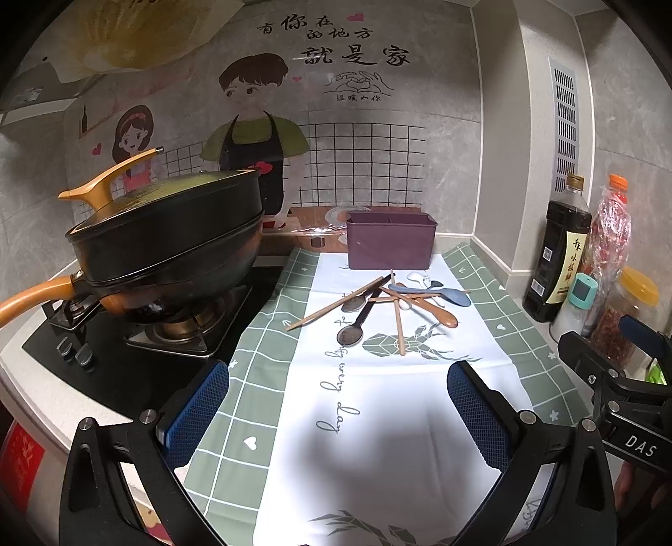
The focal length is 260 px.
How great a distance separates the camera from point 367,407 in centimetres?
25.0

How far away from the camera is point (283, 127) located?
479 millimetres

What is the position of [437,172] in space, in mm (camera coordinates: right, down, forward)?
(227, -248, 512)

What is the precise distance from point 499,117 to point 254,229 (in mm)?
515

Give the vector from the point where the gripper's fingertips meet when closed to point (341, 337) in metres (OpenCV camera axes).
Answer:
(0.008, 0.041, 0.226)

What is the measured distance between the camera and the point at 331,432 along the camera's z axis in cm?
22.4

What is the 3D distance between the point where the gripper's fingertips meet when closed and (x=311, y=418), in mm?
153

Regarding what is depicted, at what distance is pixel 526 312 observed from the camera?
382 mm

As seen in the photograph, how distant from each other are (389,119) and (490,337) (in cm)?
46.4

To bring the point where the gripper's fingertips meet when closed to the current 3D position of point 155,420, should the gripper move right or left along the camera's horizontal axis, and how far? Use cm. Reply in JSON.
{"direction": "left", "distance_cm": 5.7}

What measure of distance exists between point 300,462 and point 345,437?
51 millimetres

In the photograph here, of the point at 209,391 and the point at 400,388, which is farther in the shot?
the point at 400,388

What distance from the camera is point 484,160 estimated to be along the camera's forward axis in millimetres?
472

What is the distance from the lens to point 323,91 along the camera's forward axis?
1.428ft

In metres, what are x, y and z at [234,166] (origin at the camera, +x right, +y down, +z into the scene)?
(-0.237, -0.271, 0.523)

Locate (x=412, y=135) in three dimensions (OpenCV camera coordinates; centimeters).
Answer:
(16.4, -31.7, 47.5)

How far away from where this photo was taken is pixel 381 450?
20.5 cm

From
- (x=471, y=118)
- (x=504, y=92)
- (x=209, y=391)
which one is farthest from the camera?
(x=471, y=118)

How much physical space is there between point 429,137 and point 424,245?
24.3 cm

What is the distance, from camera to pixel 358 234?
496mm

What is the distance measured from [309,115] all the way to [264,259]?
0.348 metres

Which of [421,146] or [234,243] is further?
[421,146]

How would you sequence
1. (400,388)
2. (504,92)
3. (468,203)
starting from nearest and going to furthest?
1. (400,388)
2. (504,92)
3. (468,203)

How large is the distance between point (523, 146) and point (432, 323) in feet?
1.168

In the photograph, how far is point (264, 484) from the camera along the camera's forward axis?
171mm

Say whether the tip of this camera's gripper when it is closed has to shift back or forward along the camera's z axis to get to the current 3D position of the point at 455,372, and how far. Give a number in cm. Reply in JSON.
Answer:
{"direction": "back", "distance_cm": 3.4}
